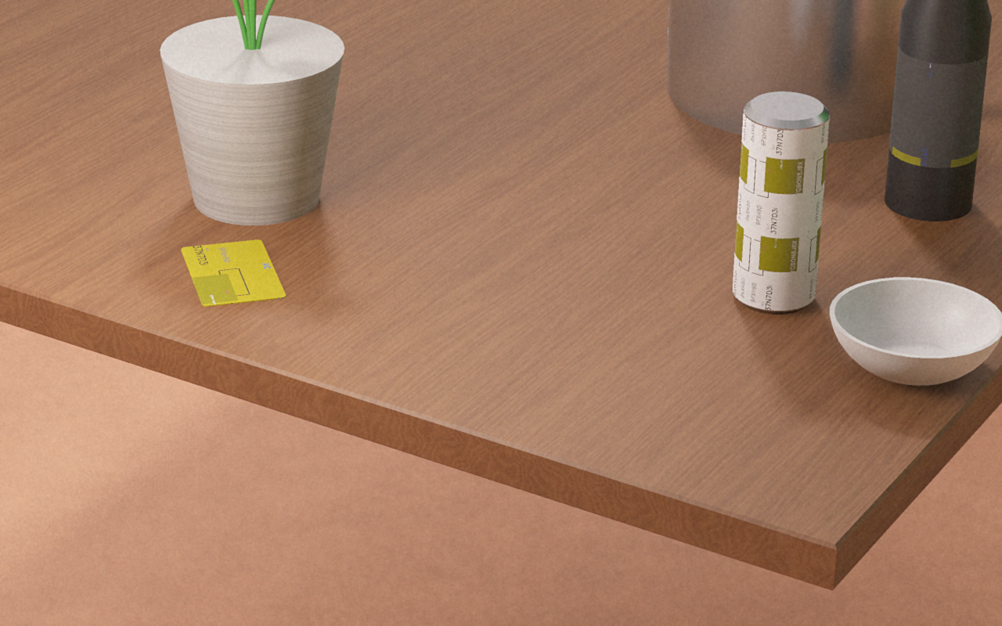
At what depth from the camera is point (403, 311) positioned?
1729 millimetres

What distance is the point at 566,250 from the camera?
1.81 m

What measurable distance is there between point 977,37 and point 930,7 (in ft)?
0.12

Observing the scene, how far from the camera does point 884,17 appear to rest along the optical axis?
76.26 inches

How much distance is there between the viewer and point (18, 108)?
6.573 ft

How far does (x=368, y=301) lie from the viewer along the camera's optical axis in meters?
1.74

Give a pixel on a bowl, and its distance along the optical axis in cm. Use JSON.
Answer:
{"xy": [915, 329], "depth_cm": 170.0}

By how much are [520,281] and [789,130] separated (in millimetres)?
211

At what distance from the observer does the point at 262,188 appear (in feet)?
5.97

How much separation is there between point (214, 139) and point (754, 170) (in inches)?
14.27

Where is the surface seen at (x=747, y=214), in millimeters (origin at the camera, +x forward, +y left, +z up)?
(1708, -154, 61)

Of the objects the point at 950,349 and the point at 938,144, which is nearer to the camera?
the point at 950,349

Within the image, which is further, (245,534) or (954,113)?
(245,534)

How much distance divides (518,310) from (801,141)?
0.21 metres

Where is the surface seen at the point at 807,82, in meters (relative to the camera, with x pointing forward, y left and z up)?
(1.948, -0.218, 0.164)

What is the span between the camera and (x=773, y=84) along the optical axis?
76.88 inches

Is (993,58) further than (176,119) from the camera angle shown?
Yes

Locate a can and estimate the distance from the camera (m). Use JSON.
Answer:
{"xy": [780, 202], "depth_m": 1.692}

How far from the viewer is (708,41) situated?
1.97m
